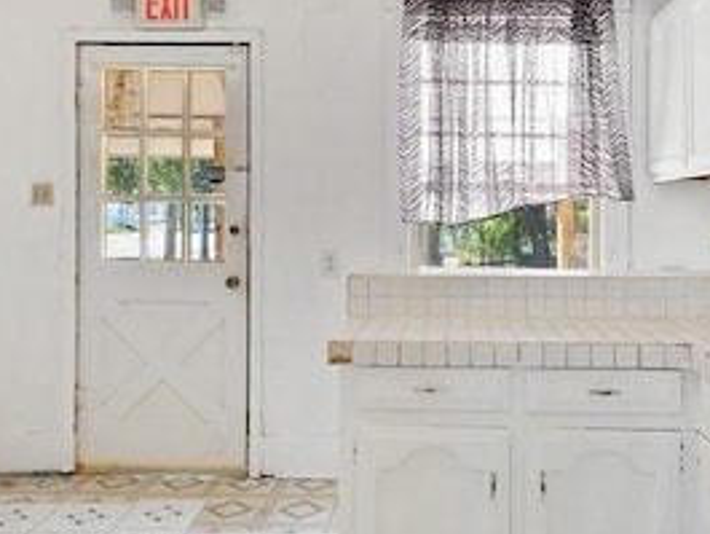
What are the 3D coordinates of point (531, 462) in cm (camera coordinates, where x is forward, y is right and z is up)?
(222, 46, -49)

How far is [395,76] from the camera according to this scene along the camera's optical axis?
3.93 meters

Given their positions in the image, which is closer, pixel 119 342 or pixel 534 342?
pixel 534 342

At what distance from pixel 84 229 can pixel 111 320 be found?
0.44 metres

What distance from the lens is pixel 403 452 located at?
2260 millimetres

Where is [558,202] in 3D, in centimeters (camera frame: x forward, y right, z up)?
(396, 96, 30)

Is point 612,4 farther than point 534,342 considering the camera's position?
Yes

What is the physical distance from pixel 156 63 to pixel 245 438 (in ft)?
5.84

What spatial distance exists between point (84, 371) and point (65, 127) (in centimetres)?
113

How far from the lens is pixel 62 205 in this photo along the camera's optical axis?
4.13 metres

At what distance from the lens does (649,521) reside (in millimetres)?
2189

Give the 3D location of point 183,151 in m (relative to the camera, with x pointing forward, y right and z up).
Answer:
(4.12, -0.78, 0.55)

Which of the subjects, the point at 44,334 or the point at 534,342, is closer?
the point at 534,342

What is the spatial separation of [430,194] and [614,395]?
1.90 metres

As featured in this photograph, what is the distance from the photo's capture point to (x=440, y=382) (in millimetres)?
2241

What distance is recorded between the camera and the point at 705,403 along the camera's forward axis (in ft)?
6.83

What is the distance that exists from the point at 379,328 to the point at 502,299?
0.48 meters

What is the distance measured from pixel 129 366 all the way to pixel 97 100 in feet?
4.06

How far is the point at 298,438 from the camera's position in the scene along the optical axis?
4.09 meters

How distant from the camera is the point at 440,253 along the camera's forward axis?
411 centimetres

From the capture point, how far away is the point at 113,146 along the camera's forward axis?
4.15 metres
